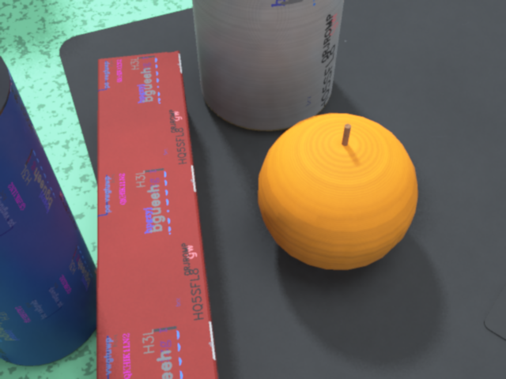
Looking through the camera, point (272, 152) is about 25 centimetres away.
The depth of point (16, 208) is 17 centimetres.
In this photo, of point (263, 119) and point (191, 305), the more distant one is point (263, 119).
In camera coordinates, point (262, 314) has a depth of 26 centimetres.
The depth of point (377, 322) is 26 centimetres.
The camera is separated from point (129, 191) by 25 centimetres.
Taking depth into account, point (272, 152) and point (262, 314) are 7 centimetres apart.
